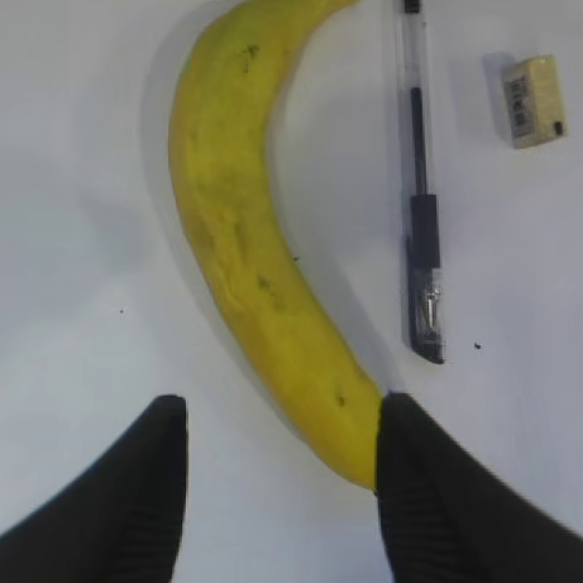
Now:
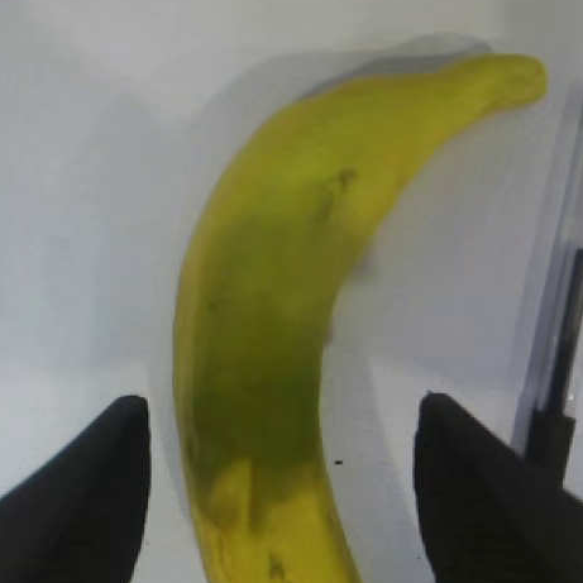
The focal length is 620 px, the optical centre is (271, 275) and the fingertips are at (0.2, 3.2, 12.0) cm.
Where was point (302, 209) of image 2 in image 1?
[231, 70]
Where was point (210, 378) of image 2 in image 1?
[199, 178]
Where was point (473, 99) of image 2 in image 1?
out of view
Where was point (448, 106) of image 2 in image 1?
[303, 5]
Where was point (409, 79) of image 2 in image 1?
out of view
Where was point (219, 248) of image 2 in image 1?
[189, 103]
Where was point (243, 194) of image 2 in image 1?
[195, 70]
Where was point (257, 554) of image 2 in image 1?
[249, 276]
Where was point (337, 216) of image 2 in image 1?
[252, 74]
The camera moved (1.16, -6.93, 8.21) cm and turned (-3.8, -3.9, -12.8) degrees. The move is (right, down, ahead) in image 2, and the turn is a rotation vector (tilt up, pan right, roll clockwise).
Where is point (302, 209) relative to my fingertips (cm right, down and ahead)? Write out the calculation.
In image 1: (231, 70)
Lens distortion: small
With the camera's turn undone = (231, 70) rotated by (3.8, 3.9, 12.8) degrees = (325, 24)
Parallax in y = 24 − 209 = -185 px
Pixels from centre = 24 − 275 = -251 px
Depth = (focal length × move down − pixels from centre × move ahead) ÷ parallax = (620 × (-6.93) − (-251) × 8.21) ÷ (-185) = (-4296.6 − (-2060.71)) ÷ (-185) = -2235.89 ÷ (-185) = 12.1 cm
Right of the camera = (x − centre x) × depth ÷ focal length = (302 − 271) × 12.1 ÷ 620 = 0.6 cm
Down from the camera = (y − centre y) × depth ÷ focal length = (209 − 275) × 12.1 ÷ 620 = -1.3 cm
Offset = (right, down, depth) − fingertips = (0.6, -1.3, 12.1) − (0.2, 3.2, 12.0) = (0.4, -4.5, 0.1) cm
Is that point where the fingertips would close? no
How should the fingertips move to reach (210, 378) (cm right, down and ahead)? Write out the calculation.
In image 1: (199, 178)
Lens distortion: small
With the camera's turn undone = (199, 178) rotated by (3.8, 3.9, 12.8) degrees = (269, 127)
Parallax in y = 127 − 378 = -251 px
Pixels from centre = 127 − 275 = -148 px
Depth = (focal length × move down − pixels from centre × move ahead) ÷ parallax = (620 × (-6.93) − (-148) × 8.21) ÷ (-251) = (-4296.6 − (-1215.08)) ÷ (-251) = -3081.52 ÷ (-251) = 12.3 cm
Right of the camera = (x − centre x) × depth ÷ focal length = (210 − 271) × 12.3 ÷ 620 = -1.2 cm
Down from the camera = (y − centre y) × depth ÷ focal length = (378 − 275) × 12.3 ÷ 620 = 2.0 cm
Offset = (right, down, depth) − fingertips = (-1.2, 2.0, 12.3) − (0.2, 3.2, 12.0) = (-1.4, -1.2, 0.3) cm
Is that point where the fingertips would close? maybe
